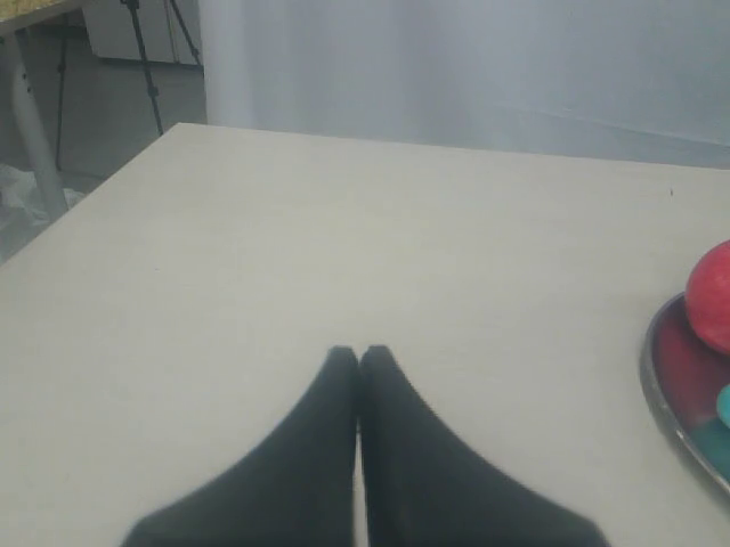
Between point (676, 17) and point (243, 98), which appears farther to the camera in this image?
point (243, 98)

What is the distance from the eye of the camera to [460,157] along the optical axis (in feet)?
2.11

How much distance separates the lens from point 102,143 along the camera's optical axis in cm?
250.8

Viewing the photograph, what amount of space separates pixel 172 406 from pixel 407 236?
24.6 centimetres

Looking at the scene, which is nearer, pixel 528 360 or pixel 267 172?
pixel 528 360

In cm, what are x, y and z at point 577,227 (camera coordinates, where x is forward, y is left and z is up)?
(51.5, -19.6, 1.9)

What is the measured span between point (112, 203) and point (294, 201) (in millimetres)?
172

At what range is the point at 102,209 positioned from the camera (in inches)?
20.81

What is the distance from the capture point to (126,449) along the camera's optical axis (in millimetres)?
314

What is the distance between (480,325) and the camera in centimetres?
40.0

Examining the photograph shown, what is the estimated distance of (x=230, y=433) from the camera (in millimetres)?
322

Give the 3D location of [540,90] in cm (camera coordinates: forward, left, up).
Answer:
(85.1, -26.7, 23.8)

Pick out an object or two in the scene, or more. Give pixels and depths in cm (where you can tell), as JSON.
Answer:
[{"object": "bone", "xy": [724, 406], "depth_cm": 31.5}, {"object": "tripod", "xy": [147, 62]}]

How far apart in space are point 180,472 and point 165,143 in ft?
1.47

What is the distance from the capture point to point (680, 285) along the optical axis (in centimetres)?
44.3

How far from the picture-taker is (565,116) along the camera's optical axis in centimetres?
86.3

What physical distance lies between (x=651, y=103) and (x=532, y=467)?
70.7 cm

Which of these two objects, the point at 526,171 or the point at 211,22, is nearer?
the point at 526,171
